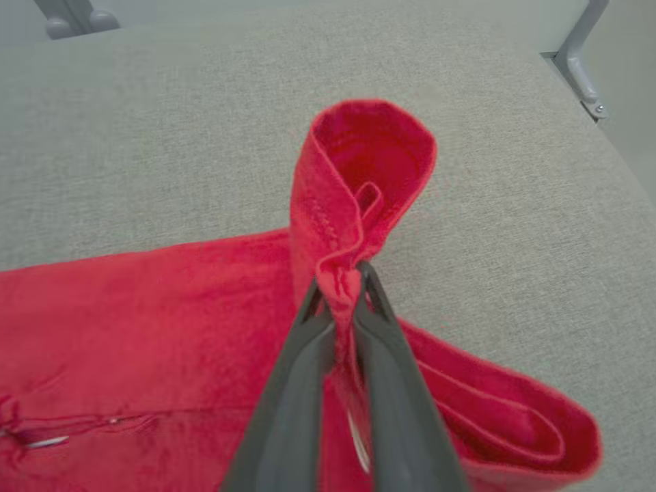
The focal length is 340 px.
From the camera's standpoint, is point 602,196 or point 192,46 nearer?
point 602,196

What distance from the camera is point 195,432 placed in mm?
153

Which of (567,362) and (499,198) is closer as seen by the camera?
(567,362)

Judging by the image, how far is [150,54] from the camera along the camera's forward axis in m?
0.270

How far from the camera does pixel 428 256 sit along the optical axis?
201 millimetres

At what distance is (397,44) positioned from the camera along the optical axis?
291 millimetres

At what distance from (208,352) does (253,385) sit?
0.027m

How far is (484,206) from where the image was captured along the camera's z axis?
0.720ft

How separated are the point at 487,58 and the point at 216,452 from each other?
35.2cm

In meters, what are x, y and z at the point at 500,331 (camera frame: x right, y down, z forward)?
(0.096, 0.048, 0.187)

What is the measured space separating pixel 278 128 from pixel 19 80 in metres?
0.212

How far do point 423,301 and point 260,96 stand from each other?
18.7cm

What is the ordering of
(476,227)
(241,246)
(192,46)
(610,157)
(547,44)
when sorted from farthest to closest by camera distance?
1. (547,44)
2. (192,46)
3. (610,157)
4. (476,227)
5. (241,246)

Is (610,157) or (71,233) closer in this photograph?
(71,233)

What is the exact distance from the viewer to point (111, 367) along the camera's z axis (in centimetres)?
16.0

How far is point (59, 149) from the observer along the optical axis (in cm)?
21.9

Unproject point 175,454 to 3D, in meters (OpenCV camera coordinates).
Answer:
(-0.068, 0.094, 0.150)

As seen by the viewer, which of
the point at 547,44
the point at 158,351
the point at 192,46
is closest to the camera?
the point at 158,351

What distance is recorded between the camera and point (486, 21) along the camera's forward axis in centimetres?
33.0

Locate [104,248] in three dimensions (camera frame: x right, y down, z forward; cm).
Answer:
(-12.7, 0.1, 19.0)

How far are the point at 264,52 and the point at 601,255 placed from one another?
28.8cm

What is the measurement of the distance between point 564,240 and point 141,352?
25.4 centimetres

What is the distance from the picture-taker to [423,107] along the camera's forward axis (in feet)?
0.838
